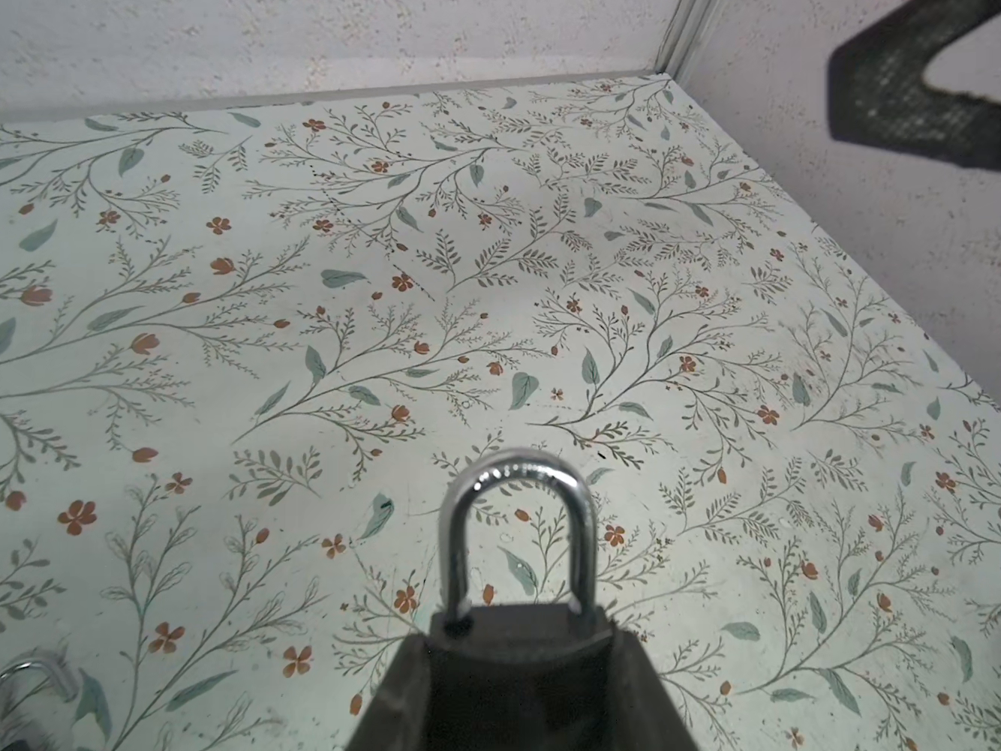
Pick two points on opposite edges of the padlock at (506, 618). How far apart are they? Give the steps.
True size ≈ 3.2 cm
Edge pixels: (434, 614), (612, 625)
Size in the image = √((612 - 434)² + (625 - 614)²) = 178 px
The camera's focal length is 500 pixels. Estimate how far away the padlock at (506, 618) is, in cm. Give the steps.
Distance = focal length · true size / size in the image = 500 · 3.2 / 178 = 9.0 cm
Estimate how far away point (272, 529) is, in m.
0.284
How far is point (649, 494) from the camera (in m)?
0.352
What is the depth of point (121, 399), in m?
0.301
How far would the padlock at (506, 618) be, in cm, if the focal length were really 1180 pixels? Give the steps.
Distance = focal length · true size / size in the image = 1180 · 3.2 / 178 = 21.2 cm
